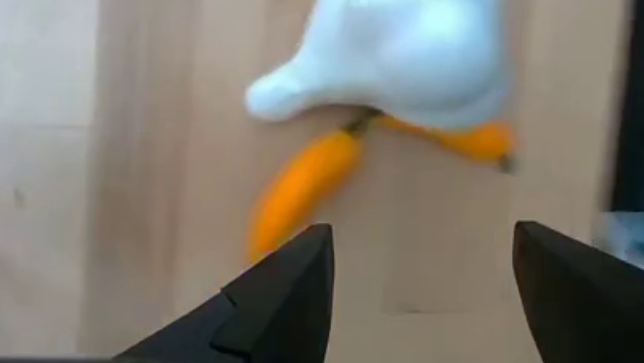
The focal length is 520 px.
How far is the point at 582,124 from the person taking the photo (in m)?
0.195

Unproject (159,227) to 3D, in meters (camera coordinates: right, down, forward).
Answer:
(-0.048, 0.014, 0.163)

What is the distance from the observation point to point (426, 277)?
0.620 feet

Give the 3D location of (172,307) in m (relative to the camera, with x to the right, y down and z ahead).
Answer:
(-0.046, 0.039, 0.168)

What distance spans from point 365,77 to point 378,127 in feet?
0.138

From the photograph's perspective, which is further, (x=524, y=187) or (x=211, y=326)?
(x=524, y=187)

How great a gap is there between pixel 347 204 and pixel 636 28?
0.137 m

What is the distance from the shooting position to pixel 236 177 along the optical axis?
0.166 metres

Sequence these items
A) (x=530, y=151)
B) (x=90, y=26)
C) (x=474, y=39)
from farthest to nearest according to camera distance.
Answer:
(x=530, y=151)
(x=90, y=26)
(x=474, y=39)

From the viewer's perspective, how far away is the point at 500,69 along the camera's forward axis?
0.127 m

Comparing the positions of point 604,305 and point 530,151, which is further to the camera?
point 530,151

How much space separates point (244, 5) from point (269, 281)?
10.7cm

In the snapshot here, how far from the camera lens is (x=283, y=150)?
0.552 ft

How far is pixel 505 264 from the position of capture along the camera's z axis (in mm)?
197

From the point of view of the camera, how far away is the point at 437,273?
19.0 cm

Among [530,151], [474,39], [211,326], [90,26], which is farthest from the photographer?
[530,151]

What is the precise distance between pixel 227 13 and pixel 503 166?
0.364 ft

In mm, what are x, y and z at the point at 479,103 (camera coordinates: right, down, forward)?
(40, -20, 129)

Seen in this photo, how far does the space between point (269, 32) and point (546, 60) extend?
0.104 m

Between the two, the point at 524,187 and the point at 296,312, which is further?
the point at 524,187

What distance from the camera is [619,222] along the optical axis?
202 mm

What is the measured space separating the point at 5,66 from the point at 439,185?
136mm

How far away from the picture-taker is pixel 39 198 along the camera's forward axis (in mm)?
154
